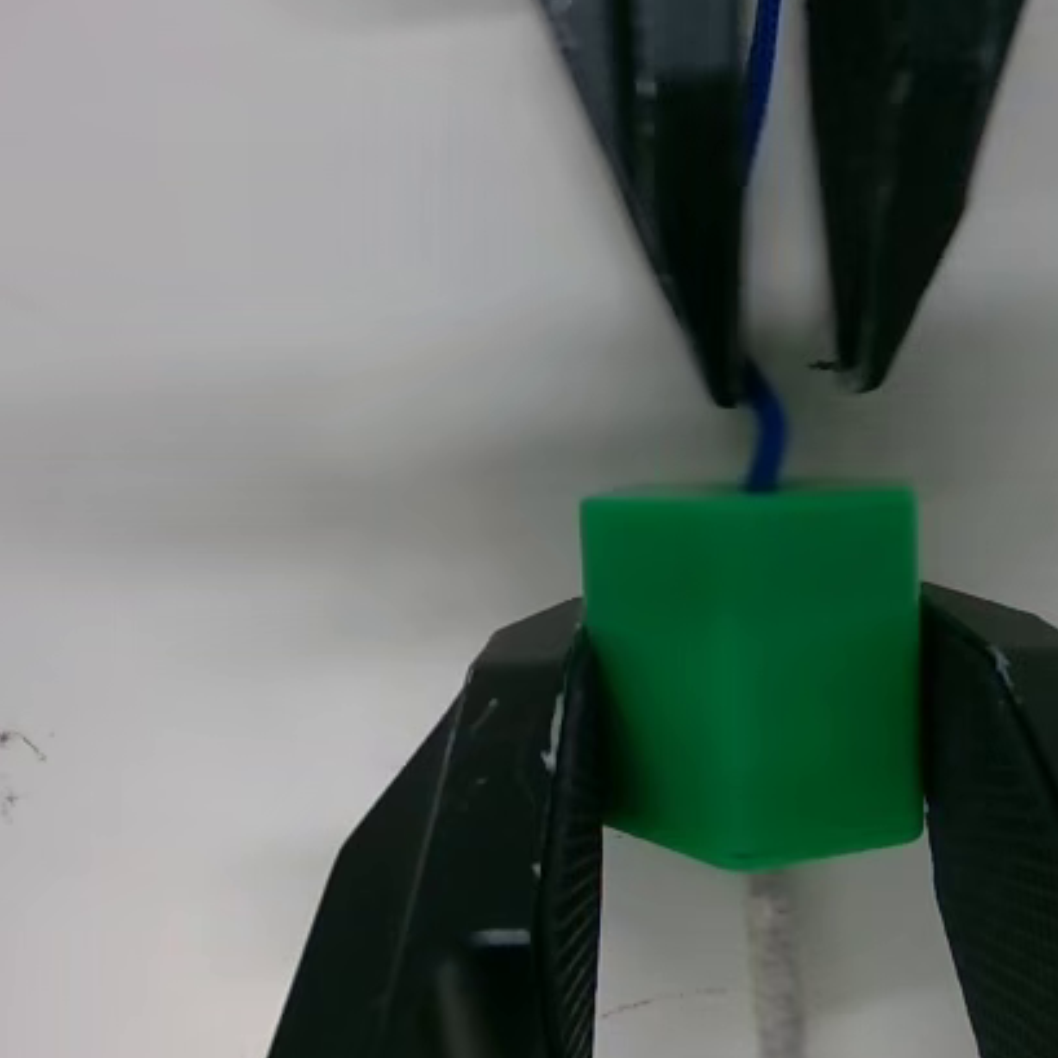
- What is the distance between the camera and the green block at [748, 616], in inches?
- Around 3.1 in
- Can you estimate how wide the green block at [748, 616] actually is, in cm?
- Around 2.6 cm
